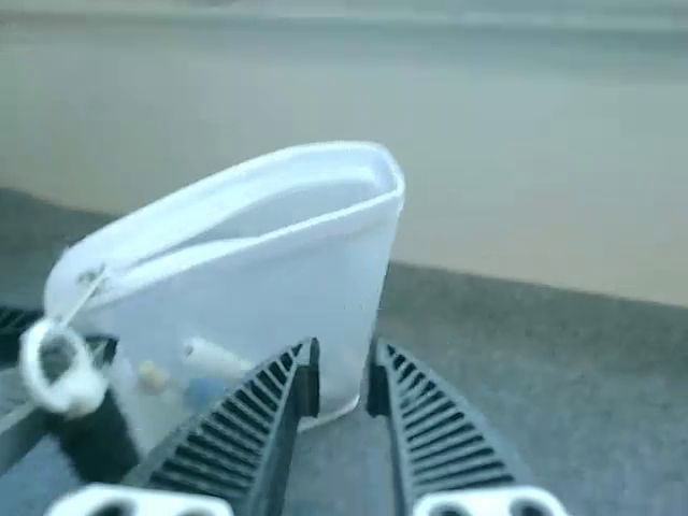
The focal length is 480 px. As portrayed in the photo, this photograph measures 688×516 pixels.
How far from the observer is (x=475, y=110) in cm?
42.6

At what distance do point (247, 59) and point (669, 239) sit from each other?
16.53 inches

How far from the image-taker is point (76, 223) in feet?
2.087

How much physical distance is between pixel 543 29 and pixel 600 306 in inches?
10.49

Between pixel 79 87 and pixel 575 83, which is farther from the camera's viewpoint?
pixel 79 87

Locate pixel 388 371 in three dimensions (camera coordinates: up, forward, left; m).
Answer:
(-0.025, 0.109, -0.007)

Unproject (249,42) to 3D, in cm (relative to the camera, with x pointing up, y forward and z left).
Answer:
(20.0, 44.9, 9.8)

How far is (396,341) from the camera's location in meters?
0.423

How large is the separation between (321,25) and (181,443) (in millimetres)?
405

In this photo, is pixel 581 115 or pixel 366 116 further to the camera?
pixel 366 116

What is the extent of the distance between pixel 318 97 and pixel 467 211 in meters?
0.179

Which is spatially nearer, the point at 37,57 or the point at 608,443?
the point at 608,443

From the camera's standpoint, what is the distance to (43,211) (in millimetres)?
644

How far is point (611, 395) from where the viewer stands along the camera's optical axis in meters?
0.369

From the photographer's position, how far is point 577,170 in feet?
1.404

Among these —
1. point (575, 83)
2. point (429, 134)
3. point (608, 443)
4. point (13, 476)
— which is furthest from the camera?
point (429, 134)

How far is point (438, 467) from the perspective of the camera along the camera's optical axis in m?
0.082

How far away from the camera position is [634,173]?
41.8cm

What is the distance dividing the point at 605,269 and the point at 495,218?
114 millimetres

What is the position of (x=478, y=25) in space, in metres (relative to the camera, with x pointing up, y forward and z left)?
(0.186, 0.389, -0.098)

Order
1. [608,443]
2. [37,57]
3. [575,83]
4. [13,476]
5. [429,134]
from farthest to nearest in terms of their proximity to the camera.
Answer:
[37,57] → [429,134] → [575,83] → [608,443] → [13,476]

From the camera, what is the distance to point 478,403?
1.172ft

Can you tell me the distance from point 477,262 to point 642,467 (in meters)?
0.233
